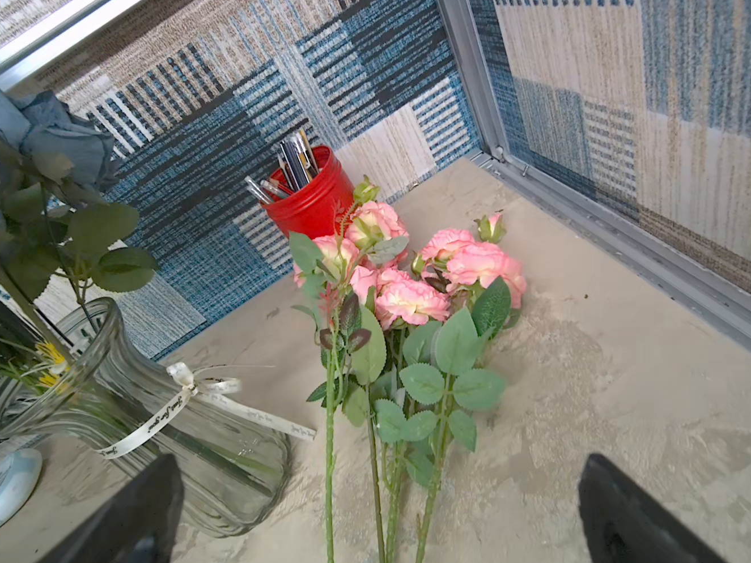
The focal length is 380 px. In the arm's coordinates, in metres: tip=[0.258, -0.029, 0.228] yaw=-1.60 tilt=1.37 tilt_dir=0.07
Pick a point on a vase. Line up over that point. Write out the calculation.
Vase: at (111, 391)
Spot straight below the gripper: below the image
Gap right in the image ≈ -0.234 m
Gap up in the image ≈ 0.107 m
Image right, in the arm's axes = (cos(yaw), sin(yaw)) = (cos(-1.60), sin(-1.60)) = (-0.029, -1.000)
Image up, in the arm's axes = (-sin(yaw), cos(yaw)) = (1.000, -0.029)
Move = gap right × image right + gap up × image up = -0.234 × (-0.029, -1.000) + 0.107 × (1.000, -0.029) = (0.114, 0.231) m
Goal = tip + move = (0.258, -0.029) + (0.114, 0.231) = (0.372, 0.202) m
Length of the move = √(0.114² + 0.231²) = 0.258 m
Lined up already (within 0.02 m)? 0.258 ≥ 0.02, so no
